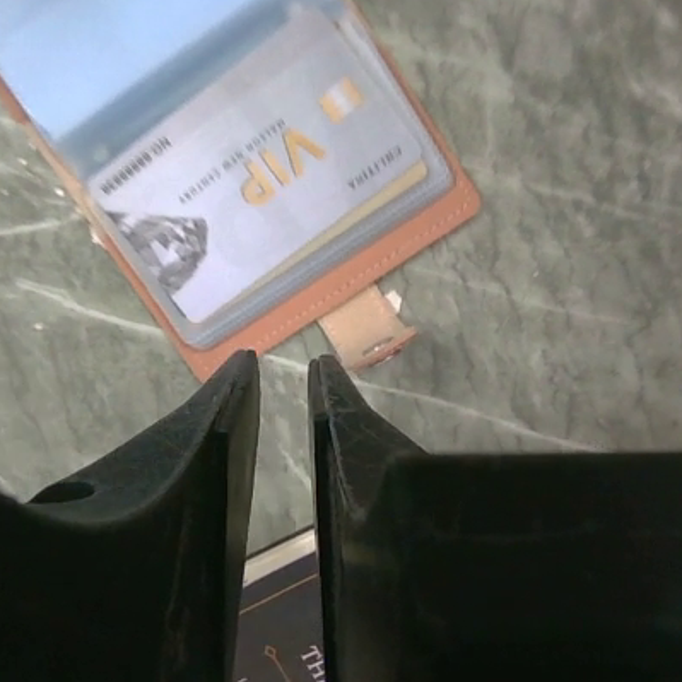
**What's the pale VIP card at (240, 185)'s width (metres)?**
roughly 0.056 metres

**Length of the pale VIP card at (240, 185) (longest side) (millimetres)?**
roughly 87 millimetres

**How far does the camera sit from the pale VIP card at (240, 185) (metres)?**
roughly 0.198 metres

